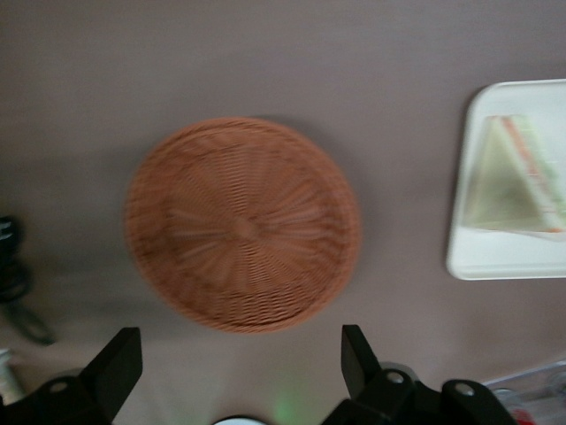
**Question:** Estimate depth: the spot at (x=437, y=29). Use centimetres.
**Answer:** 38.1 cm

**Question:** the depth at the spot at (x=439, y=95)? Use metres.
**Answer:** 0.408 m

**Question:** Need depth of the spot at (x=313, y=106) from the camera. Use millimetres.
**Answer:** 418 mm

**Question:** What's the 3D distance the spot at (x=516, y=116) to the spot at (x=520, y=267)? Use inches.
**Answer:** 8.6 in

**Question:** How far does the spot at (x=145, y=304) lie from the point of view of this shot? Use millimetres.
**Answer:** 542 mm

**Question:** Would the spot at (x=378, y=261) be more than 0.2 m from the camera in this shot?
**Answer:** yes

